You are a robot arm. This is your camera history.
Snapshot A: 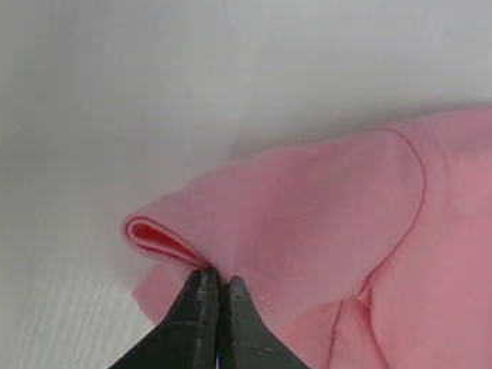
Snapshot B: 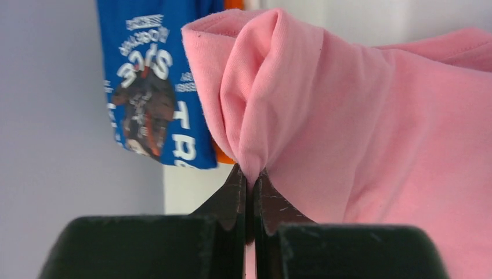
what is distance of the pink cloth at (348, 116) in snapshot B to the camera 16.5 cm
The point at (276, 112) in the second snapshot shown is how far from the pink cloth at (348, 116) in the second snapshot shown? 6.9 cm
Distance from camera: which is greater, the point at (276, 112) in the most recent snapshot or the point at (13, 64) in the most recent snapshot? The point at (13, 64) in the most recent snapshot
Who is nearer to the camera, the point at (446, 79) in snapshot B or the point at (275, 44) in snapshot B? The point at (275, 44) in snapshot B
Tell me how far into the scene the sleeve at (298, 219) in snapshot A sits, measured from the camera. 23.8 cm
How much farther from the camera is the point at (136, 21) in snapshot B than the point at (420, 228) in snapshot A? 6.0 cm
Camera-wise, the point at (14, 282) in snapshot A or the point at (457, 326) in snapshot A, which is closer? The point at (14, 282) in snapshot A
